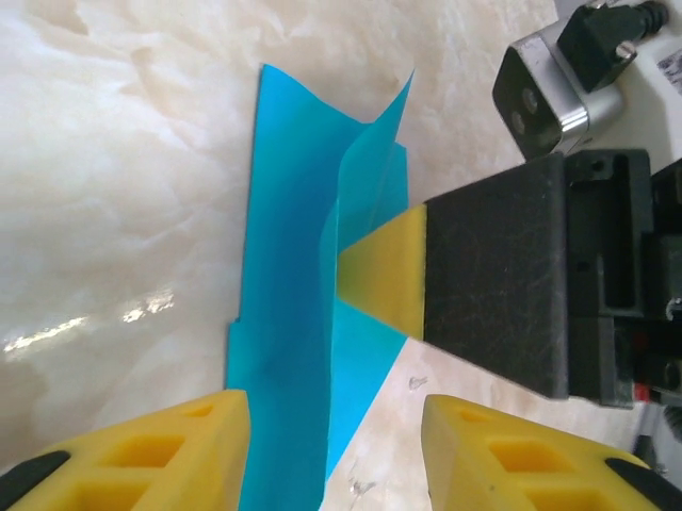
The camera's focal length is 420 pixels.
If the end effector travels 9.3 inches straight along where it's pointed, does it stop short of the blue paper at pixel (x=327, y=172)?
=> no
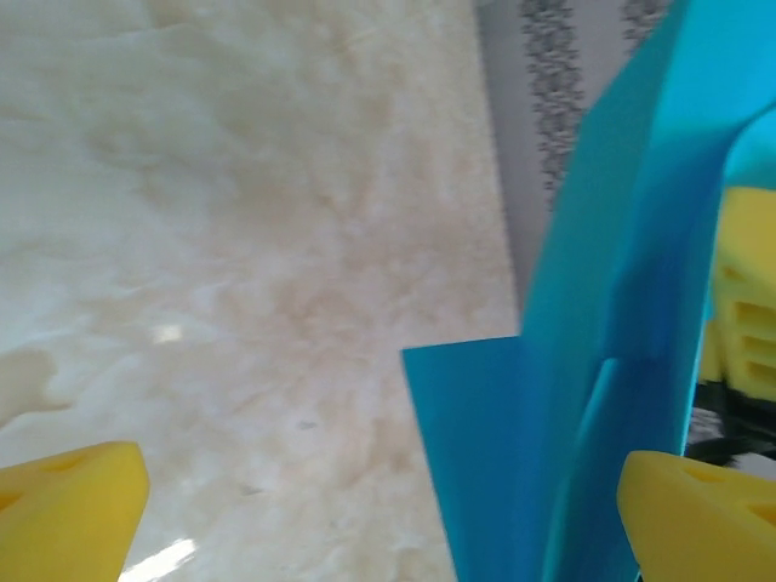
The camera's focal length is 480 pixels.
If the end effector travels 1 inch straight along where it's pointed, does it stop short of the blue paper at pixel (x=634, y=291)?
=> yes
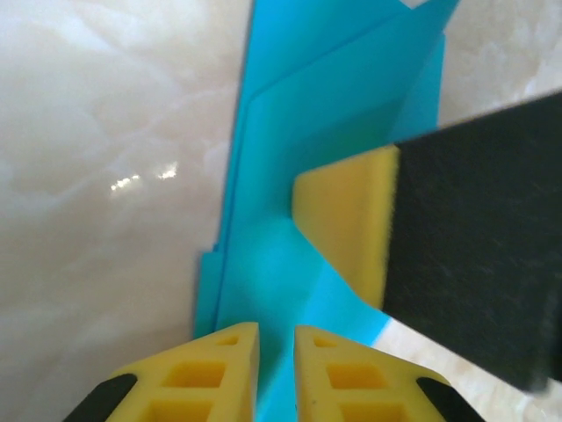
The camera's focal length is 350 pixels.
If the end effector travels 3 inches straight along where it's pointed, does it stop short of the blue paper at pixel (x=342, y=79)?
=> no
